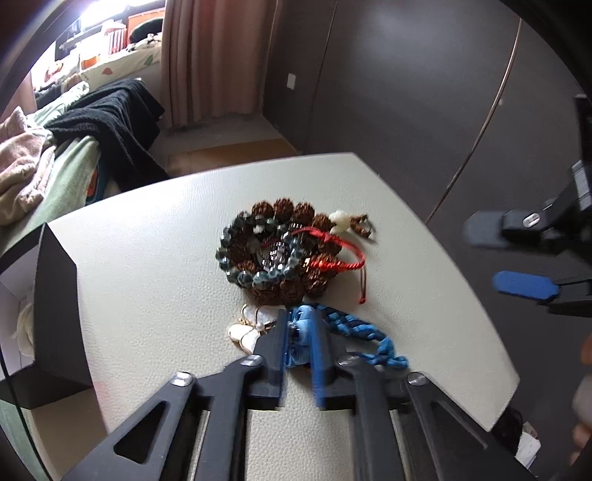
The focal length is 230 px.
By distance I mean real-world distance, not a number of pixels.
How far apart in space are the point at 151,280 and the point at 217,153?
1098 mm

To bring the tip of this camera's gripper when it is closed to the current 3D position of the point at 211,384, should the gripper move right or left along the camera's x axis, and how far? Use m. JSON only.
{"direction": "left", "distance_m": 0.031}

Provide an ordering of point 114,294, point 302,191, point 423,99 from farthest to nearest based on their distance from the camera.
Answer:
point 423,99 > point 302,191 > point 114,294

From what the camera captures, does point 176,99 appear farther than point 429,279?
Yes

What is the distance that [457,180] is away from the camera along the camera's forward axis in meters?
0.435

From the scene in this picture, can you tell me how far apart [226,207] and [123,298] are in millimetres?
122

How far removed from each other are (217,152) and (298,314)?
46.09 inches

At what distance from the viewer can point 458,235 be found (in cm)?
47.7

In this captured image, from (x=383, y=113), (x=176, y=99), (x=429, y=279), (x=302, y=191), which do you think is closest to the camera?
(x=429, y=279)

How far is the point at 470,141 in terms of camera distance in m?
0.363

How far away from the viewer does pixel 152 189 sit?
0.661 feet

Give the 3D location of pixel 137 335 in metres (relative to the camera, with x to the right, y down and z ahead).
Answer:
(-0.108, 0.053, 0.119)

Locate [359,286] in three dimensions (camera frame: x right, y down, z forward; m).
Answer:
(0.048, 0.023, 0.169)

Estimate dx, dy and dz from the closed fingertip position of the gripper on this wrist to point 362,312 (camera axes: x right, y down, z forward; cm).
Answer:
(4.7, 0.5, 2.6)

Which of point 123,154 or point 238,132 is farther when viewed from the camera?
point 238,132

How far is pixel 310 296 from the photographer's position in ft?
0.504

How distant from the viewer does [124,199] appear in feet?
0.617

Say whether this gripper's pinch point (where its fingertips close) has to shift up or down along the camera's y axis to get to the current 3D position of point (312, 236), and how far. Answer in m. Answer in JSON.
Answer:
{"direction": "up", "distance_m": 0.050}

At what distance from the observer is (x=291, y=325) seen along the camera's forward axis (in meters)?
0.112

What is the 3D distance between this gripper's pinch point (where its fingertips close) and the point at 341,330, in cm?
3.2

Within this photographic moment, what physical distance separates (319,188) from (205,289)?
154 mm

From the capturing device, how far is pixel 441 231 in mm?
524

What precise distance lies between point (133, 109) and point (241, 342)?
1011 millimetres

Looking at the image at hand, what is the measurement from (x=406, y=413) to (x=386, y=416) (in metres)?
0.015

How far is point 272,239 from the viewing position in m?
0.174

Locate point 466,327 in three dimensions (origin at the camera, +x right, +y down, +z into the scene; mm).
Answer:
(149, 62, 155)

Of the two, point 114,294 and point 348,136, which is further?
point 348,136
